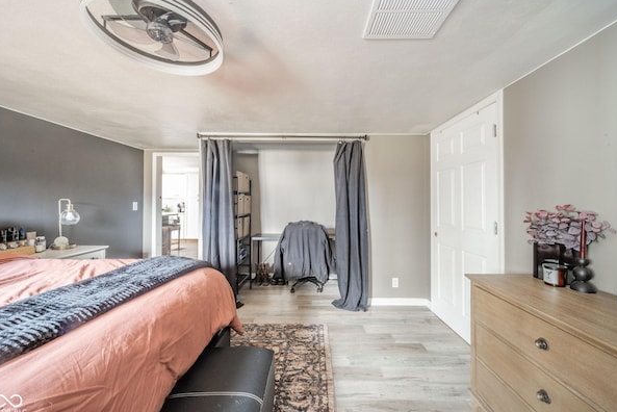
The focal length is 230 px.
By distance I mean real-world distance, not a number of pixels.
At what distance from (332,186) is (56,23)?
128 inches

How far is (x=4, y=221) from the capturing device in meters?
2.28

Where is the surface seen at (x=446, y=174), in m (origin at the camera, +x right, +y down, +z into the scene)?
(1.46, -0.34, 2.42)

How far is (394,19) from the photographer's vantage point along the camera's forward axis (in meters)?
1.03

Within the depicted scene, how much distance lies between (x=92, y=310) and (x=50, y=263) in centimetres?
129

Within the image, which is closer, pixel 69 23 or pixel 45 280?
pixel 69 23

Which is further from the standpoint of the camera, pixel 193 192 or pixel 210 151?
pixel 193 192

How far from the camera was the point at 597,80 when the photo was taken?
3.72 feet

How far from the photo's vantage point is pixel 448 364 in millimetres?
1857

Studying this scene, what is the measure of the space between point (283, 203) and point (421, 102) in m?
2.60

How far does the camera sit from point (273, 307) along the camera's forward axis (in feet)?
9.34

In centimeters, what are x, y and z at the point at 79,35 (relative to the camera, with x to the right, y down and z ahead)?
(-118, -88, 120)

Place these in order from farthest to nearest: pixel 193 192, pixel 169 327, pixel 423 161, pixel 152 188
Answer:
pixel 193 192
pixel 152 188
pixel 423 161
pixel 169 327

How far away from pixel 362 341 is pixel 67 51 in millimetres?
2938

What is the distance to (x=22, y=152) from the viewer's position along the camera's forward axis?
7.82ft

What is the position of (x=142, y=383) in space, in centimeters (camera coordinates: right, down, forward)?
(-58, 61, 83)

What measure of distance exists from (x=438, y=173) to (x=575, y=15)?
165cm

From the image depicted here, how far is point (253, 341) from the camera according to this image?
6.94ft

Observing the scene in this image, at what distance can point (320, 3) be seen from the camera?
3.19 feet

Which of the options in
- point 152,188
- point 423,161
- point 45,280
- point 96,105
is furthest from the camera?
point 152,188

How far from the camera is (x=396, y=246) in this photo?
287 cm

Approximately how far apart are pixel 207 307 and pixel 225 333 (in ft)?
1.27
